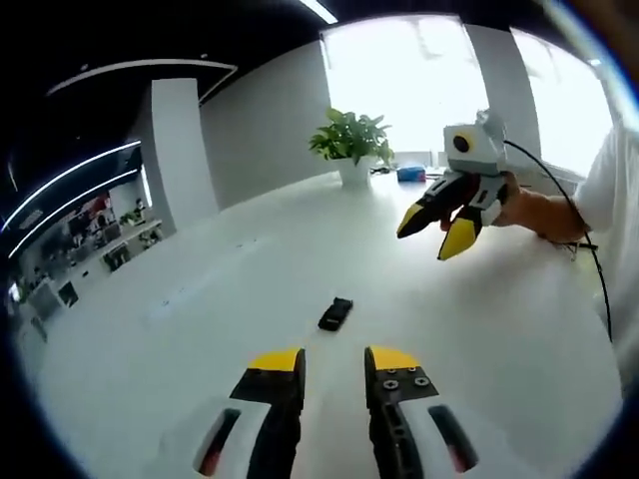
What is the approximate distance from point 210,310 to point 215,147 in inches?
124.33

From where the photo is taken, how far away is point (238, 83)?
1933mm

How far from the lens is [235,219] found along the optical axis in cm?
69.6

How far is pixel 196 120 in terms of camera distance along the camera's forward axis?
1.759 metres

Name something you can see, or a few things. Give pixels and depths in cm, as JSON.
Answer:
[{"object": "black plastic buckle", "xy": [336, 313], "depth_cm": 20.0}, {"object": "potted plant", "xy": [351, 146], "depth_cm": 76.3}, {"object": "white tabletop", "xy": [200, 329], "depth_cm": 20.8}]

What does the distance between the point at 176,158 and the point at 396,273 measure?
250.9 centimetres

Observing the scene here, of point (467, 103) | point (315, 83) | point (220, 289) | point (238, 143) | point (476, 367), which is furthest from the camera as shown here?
point (238, 143)

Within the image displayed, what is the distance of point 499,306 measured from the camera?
0.530 feet

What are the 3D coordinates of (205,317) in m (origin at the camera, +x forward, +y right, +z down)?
(0.228, -0.156, 0.083)

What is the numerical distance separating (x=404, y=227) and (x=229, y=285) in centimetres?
25.9

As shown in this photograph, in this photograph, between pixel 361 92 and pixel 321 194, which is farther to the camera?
pixel 361 92

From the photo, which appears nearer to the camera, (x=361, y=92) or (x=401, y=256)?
(x=401, y=256)

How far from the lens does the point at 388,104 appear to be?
1740 millimetres

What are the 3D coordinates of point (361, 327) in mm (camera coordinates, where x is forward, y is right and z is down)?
(187, 31, 70)

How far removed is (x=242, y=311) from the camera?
232mm

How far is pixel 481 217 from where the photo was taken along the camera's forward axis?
0.181 metres

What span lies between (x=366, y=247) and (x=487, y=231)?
240 mm

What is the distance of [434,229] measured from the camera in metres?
0.355
